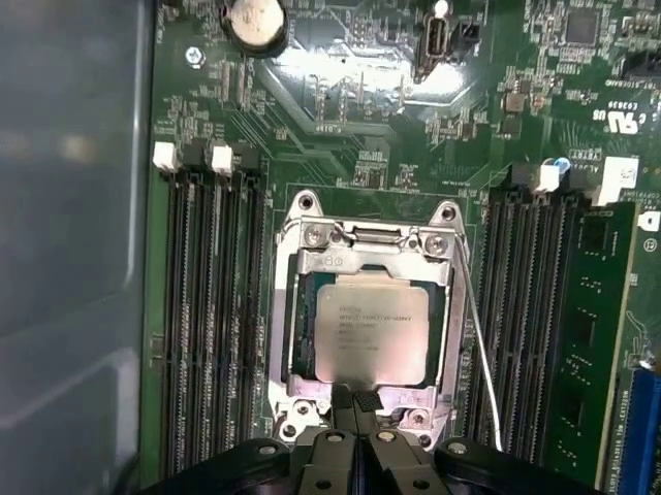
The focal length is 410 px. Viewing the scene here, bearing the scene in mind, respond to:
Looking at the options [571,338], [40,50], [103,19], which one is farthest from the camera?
[571,338]

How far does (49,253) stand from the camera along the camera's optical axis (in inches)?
4.44

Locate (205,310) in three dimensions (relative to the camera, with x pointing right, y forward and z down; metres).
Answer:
(-0.050, 0.165, 0.023)

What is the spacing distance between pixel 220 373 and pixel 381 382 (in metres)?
0.065

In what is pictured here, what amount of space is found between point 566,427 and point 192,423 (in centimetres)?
14.9

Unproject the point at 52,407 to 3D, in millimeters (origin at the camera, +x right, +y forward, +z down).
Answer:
(-83, 121, 46)

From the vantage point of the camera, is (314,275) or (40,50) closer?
(40,50)

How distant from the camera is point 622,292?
0.433ft

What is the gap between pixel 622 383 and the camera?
16.9cm

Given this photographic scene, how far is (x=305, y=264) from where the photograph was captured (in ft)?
0.522

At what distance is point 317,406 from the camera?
164 mm

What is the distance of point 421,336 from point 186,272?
96mm

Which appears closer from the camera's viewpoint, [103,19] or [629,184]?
[103,19]

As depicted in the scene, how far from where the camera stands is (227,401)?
0.554ft

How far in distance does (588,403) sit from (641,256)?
0.066 metres

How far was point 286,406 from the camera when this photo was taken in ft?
0.551

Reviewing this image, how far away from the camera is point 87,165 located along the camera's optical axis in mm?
127
